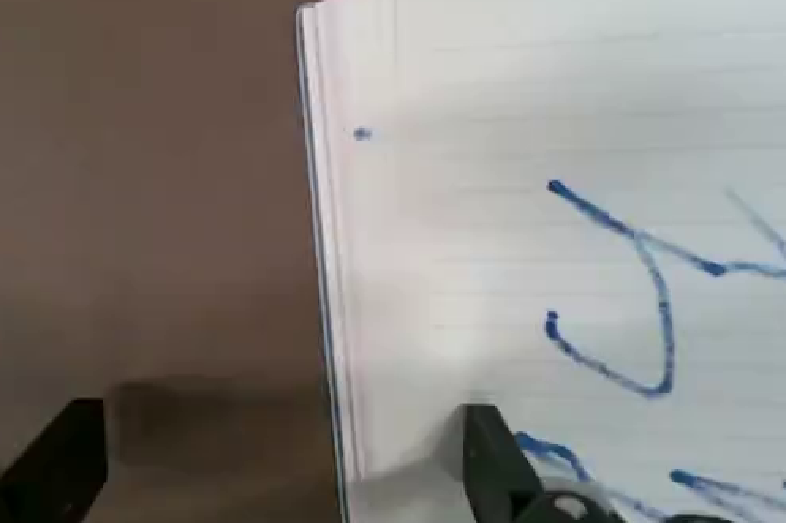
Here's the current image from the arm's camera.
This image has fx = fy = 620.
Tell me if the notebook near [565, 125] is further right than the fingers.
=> Yep
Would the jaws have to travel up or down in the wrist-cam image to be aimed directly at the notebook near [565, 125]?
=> up
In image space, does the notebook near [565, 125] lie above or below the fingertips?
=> Above
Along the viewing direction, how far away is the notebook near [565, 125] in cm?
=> 13.7
